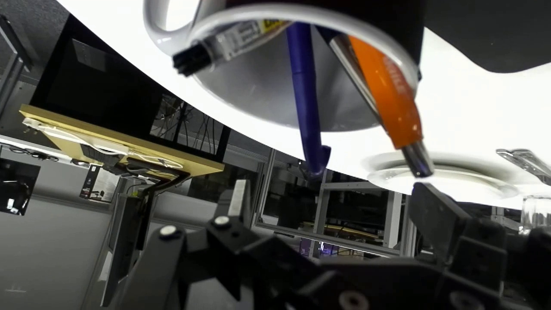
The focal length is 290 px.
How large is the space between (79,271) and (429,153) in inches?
168.49

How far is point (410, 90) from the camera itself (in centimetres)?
9.6

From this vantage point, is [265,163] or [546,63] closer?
[546,63]

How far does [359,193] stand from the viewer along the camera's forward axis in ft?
9.737

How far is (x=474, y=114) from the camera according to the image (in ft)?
1.030

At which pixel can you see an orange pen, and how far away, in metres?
(391, 99), 0.097 metres

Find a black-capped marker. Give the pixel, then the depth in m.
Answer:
(193, 58), 0.084 m

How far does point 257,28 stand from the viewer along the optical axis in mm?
91

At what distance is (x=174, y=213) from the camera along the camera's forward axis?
4.408 m

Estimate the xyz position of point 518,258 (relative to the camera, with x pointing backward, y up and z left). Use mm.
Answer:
(-108, -38, -90)

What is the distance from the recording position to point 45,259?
3.422 metres

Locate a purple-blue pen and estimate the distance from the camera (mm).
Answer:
(305, 77), 137 mm

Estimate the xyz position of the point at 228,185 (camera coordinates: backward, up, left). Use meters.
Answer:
(-4.865, -0.508, 0.697)

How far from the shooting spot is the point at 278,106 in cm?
15.6

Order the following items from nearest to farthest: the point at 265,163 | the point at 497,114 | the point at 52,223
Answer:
1. the point at 497,114
2. the point at 52,223
3. the point at 265,163

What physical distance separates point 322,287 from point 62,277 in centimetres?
444.9

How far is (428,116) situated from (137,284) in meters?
0.348

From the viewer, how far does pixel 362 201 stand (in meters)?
2.928

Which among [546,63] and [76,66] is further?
[76,66]

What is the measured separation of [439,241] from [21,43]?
2.986 meters
